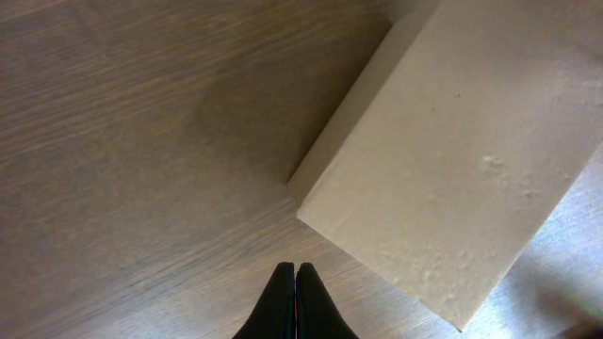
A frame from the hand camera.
- farthest of the spot at x=450, y=18 and the spot at x=252, y=303: the spot at x=252, y=303
- farthest of the spot at x=314, y=24 and the spot at x=350, y=229: the spot at x=314, y=24
- the spot at x=33, y=52 range from camera: 10.0 inches
- the spot at x=105, y=198 depth (from camera): 11.1 inches
- the spot at x=217, y=172 depth (from camera): 11.6 inches
- the spot at x=217, y=172 ↔ the spot at x=252, y=303 distance: 5.6 inches
- straight-line distance the spot at x=350, y=229 to the spot at x=450, y=18: 6.1 inches
